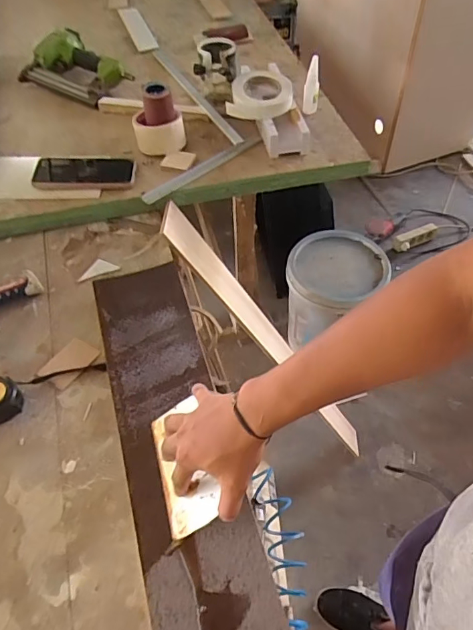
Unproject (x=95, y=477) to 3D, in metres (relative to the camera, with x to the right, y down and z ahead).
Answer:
(-0.168, 0.198, 0.547)

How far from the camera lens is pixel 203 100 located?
0.977 metres

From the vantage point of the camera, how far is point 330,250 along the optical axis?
1461 millimetres

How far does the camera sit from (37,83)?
3.481 feet

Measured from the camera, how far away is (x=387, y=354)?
1.179 ft

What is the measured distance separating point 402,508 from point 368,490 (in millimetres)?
108

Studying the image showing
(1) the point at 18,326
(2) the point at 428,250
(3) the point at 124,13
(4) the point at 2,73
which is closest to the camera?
(1) the point at 18,326

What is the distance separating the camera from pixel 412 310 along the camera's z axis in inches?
13.53

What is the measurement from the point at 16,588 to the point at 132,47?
1.237 metres

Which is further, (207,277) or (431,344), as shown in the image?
(207,277)

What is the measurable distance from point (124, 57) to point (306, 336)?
88.5 centimetres

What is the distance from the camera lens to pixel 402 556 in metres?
0.574

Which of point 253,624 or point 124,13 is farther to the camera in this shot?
point 124,13

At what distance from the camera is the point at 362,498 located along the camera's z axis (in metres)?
1.284

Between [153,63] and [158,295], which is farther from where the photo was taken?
[153,63]

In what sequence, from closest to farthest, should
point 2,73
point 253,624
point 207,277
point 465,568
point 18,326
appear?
point 465,568 < point 253,624 < point 18,326 < point 207,277 < point 2,73

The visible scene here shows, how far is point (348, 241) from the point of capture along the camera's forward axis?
1494 millimetres

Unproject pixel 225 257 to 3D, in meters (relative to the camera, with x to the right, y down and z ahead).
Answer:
(-0.039, -0.239, 2.064)

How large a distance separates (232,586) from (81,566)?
168mm

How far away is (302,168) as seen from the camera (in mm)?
875

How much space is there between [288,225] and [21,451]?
1091 millimetres

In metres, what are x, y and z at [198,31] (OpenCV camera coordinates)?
(-0.090, -0.710, 1.270)

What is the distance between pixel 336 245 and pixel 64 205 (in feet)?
2.932
